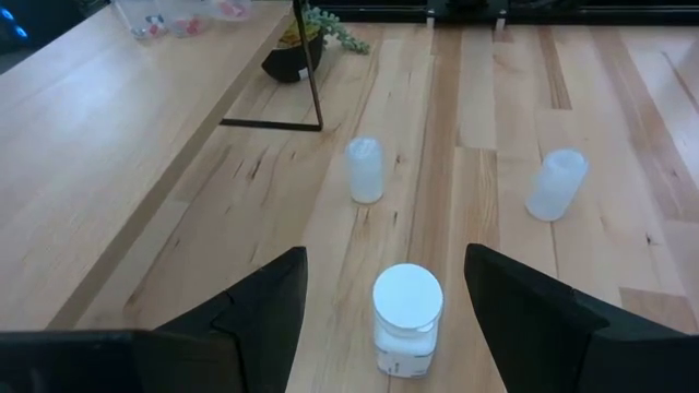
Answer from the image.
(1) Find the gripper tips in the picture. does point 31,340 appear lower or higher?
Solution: Lower.
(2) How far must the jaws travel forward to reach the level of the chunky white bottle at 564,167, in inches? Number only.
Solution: 7.0
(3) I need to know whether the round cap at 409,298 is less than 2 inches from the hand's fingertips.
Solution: Nope.
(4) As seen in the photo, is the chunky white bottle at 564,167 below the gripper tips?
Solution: Nope.
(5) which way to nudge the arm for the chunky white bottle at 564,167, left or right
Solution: right
